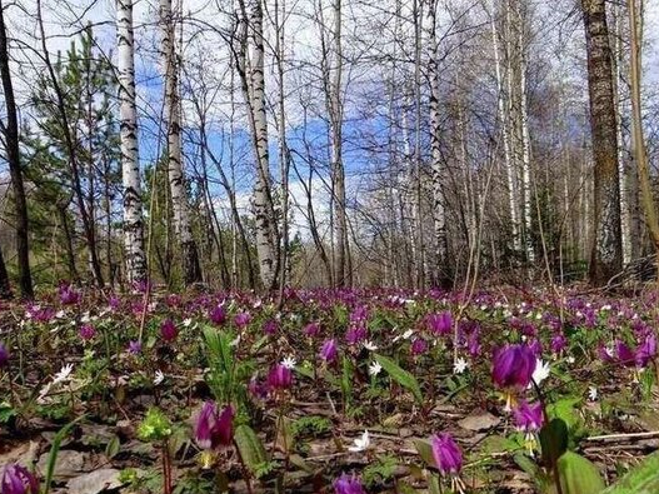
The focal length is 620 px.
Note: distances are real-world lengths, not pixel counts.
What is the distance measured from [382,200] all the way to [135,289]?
56.2ft

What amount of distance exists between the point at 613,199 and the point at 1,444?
27.1 ft

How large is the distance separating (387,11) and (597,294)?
8533 millimetres

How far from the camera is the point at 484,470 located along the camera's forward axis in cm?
143

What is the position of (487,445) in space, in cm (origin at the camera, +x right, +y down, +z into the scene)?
(38, 49, 152)

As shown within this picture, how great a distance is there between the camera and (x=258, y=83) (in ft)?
33.3

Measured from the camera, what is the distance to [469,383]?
2.24m

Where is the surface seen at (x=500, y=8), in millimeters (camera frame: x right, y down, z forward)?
(4815, -6716, 17523)

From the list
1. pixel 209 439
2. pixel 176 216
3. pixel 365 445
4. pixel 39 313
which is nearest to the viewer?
pixel 209 439

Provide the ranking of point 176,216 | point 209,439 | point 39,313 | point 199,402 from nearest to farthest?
point 209,439
point 199,402
point 39,313
point 176,216

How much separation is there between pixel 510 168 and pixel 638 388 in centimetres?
1557

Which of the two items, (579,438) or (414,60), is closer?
(579,438)

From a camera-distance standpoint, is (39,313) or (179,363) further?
(39,313)

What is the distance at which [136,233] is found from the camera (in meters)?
9.05

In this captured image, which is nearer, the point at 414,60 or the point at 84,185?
the point at 414,60

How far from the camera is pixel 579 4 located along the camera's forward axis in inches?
375

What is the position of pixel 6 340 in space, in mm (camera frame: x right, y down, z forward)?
(-1564, 455, 2984)

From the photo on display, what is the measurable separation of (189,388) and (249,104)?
11.1ft

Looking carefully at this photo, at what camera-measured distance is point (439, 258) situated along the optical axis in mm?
12170

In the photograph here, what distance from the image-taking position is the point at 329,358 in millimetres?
2147

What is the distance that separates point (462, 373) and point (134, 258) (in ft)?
24.5

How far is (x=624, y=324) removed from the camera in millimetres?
3714

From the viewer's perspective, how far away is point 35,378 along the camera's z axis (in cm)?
260
